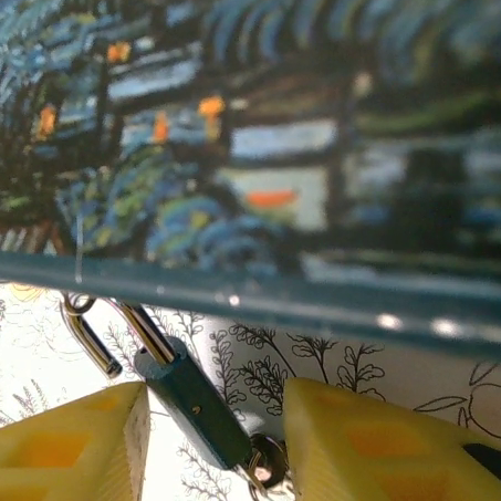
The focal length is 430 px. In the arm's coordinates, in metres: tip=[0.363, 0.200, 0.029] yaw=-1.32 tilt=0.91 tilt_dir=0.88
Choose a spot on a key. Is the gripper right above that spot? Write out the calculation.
Key: pixel (267, 460)
Going straight down, the gripper lands at: (216, 399)
Error right in the picture ≈ 0.003 m
Error up in the picture ≈ -0.015 m
Picture right, in the arm's axes = (cos(yaw), sin(yaw)) = (cos(-1.32), sin(-1.32)) = (0.248, -0.969)
Picture up, in the arm's axes = (-sin(yaw), cos(yaw)) = (0.969, 0.248)
Move = error right × picture right + error up × picture up = 0.003 × (0.248, -0.969) + (-0.015) × (0.969, 0.248) = (-0.014, -0.007) m
Goal = tip + move = (0.363, 0.200) + (-0.014, -0.007) = (0.349, 0.193) m
Length of the move = √((-0.014)² + (-0.007)²) = 0.016 m
Lined up (within 0.02 m)? 0.016 < 0.02, so yes
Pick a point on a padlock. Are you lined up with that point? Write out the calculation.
Padlock: pixel (192, 408)
Going straight down, the gripper lands at: (216, 399)
Error right in the picture ≈ 0.003 m
Error up in the picture ≈ -0.001 m
Picture right, in the arm's axes = (cos(yaw), sin(yaw)) = (cos(-1.32), sin(-1.32)) = (0.248, -0.969)
Picture up, in the arm's axes = (-sin(yaw), cos(yaw)) = (0.969, 0.248)
Move = error right × picture right + error up × picture up = 0.003 × (0.248, -0.969) + (-0.001) × (0.969, 0.248) = (0.000, -0.003) m
Goal = tip + move = (0.363, 0.200) + (0.000, -0.003) = (0.363, 0.197) m
Length of the move = √(0.000² + (-0.003)²) = 0.003 m
Lined up (within 0.02 m)? 0.003 < 0.02, so yes
